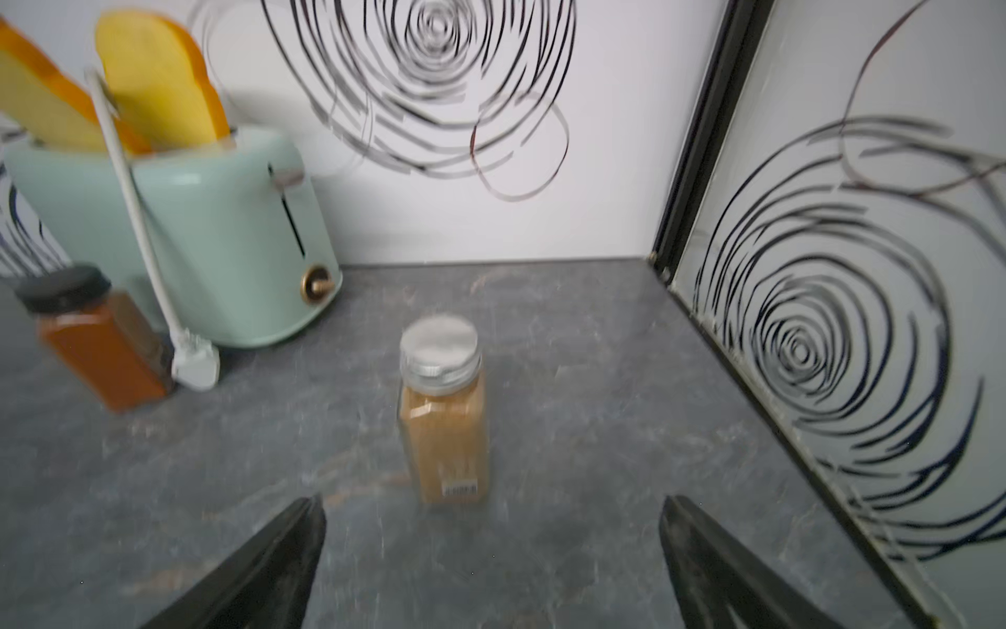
Looking at the picture, what's the actual width of the silver-capped jar located at (444, 414), in cm?
Answer:
4.6
Need to know how long the silver-capped jar located at (444, 414) is before moving on. Give it in cm.
Answer:
12.0
The silver-capped jar located at (444, 414) is how far from the camera, in cm?
Answer:
18.3
